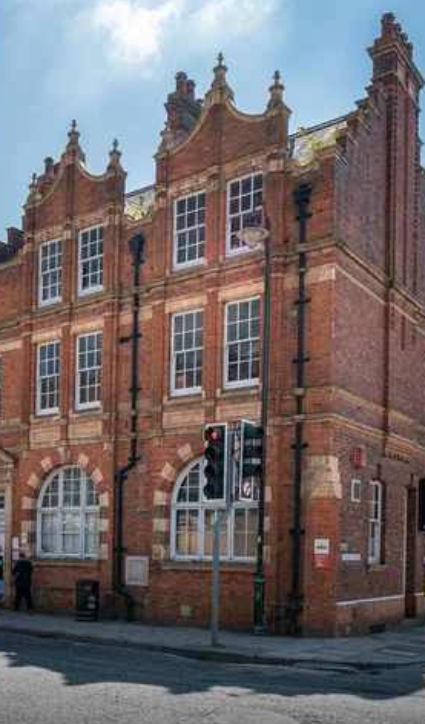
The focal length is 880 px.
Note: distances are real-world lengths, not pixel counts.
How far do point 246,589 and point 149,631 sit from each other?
2215mm

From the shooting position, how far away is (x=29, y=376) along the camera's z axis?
2482 cm

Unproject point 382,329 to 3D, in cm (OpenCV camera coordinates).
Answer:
(408, -79, 2102)

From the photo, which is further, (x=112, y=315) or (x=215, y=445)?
(x=112, y=315)

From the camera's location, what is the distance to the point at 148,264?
72.8 feet

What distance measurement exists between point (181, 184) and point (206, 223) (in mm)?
1396

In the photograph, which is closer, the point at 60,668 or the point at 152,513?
the point at 60,668

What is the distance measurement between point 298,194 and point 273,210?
65cm

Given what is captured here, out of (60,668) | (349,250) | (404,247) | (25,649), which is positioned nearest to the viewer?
(60,668)

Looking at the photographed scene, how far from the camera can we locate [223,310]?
20258 millimetres

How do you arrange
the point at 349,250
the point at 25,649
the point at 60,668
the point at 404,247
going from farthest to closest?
the point at 404,247 → the point at 349,250 → the point at 25,649 → the point at 60,668

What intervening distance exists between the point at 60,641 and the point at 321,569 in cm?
534

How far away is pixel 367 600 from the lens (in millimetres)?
19214

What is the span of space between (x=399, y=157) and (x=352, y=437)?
25.3 feet

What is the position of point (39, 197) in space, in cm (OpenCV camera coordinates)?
(-501, -477, 2552)

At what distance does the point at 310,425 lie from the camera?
18276mm

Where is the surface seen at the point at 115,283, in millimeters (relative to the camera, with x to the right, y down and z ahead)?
(-2484, -2032, 22670)

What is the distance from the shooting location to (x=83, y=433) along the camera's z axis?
22.9m

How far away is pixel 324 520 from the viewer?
58.7 feet

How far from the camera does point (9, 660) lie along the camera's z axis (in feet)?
44.7

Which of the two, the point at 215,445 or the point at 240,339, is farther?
the point at 240,339

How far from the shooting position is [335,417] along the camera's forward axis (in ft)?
59.3

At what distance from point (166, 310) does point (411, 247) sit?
669cm
